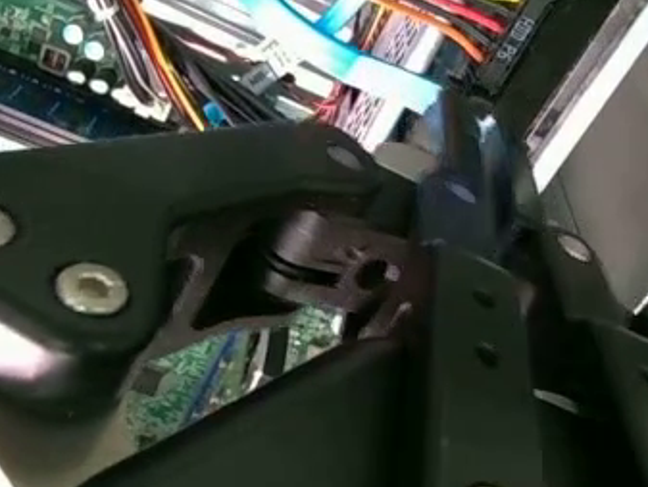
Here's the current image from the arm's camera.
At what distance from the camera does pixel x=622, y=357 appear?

~93 millimetres

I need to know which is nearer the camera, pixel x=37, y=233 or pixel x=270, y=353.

Pixel x=37, y=233

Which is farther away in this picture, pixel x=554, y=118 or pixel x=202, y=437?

Pixel x=554, y=118

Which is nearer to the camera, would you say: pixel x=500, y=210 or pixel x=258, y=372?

Pixel x=500, y=210

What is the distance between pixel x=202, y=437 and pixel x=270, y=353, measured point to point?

~264 millimetres

